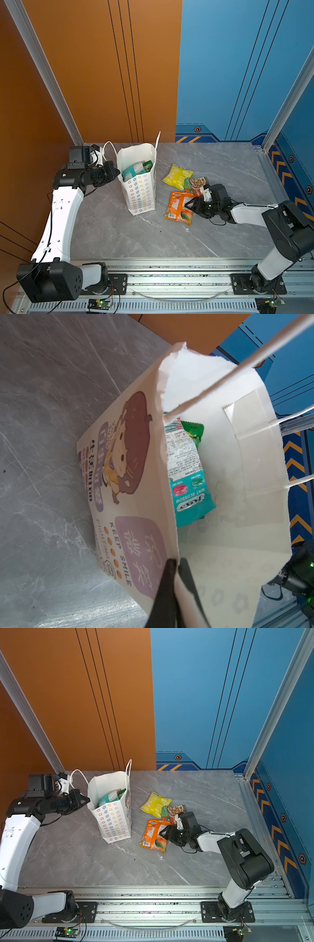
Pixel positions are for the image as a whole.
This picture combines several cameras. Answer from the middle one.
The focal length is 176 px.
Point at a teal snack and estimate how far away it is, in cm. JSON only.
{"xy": [189, 494], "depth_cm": 23.0}
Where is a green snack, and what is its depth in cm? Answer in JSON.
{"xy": [193, 429], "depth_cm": 27.4}
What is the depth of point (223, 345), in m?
0.49
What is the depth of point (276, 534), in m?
0.21
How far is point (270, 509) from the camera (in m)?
0.22
